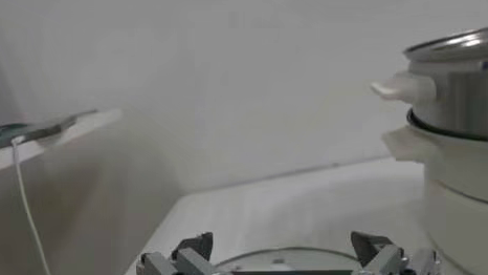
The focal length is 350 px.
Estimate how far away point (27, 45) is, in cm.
67.9
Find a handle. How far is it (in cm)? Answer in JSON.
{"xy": [409, 87], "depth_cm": 31.0}
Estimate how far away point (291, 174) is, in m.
0.728
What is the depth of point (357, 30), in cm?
63.8
